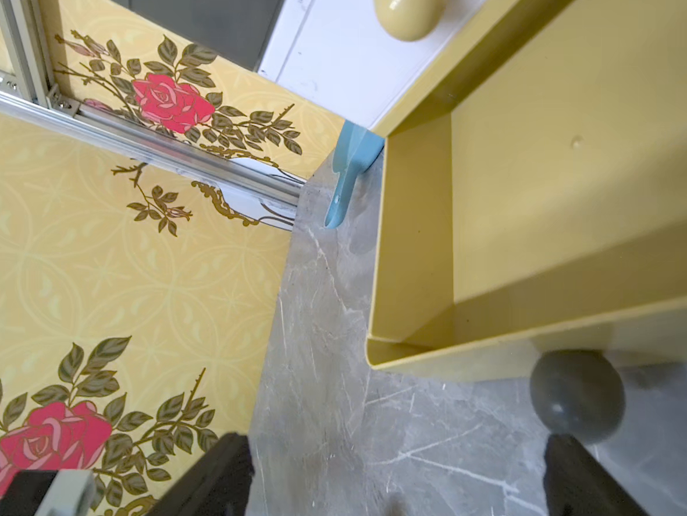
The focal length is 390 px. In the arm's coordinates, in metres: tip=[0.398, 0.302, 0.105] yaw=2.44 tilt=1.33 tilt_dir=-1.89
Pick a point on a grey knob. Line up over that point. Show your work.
Grey knob: pixel (577, 397)
Spot straight below the gripper: (630, 489)
Offset right in the picture ≈ 0.014 m (as if seen from straight overhead; perspective puts the point's pixel left of the landing spot)
Offset up in the picture ≈ 0.019 m
Picture right, in the arm's axes = (cos(yaw), sin(yaw)) = (cos(2.44), sin(2.44)) = (-0.764, 0.645)
Picture up, in the arm's axes = (-sin(yaw), cos(yaw)) = (-0.645, -0.764)
Move = offset right × picture right + offset up × picture up = 0.014 × (-0.764, 0.645) + 0.019 × (-0.645, -0.764) = (-0.023, -0.005) m
New position = tip + move = (0.398, 0.302) + (-0.023, -0.005) = (0.375, 0.297) m
Distance to move = √((-0.023)² + (-0.005)²) = 0.024 m
Lined up before the move (within 0.02 m)? 0.024 ≥ 0.02, so no
